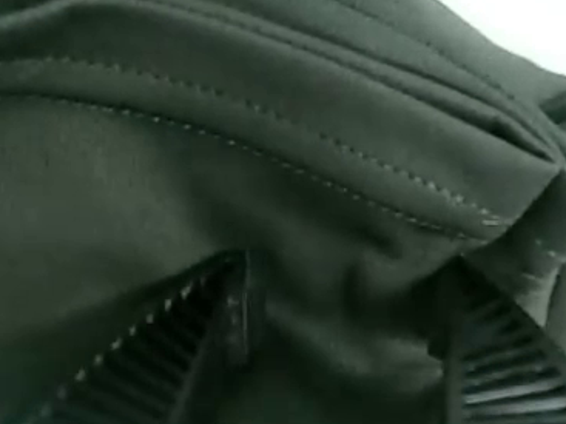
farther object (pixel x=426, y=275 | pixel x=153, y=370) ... Pixel x=426, y=275.
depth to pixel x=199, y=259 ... 13.1 cm.
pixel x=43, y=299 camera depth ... 12.9 cm.
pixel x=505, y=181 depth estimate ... 12.2 cm.
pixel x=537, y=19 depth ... 13.0 cm.
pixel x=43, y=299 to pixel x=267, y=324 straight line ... 4.1 cm.
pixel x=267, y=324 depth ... 13.3 cm.
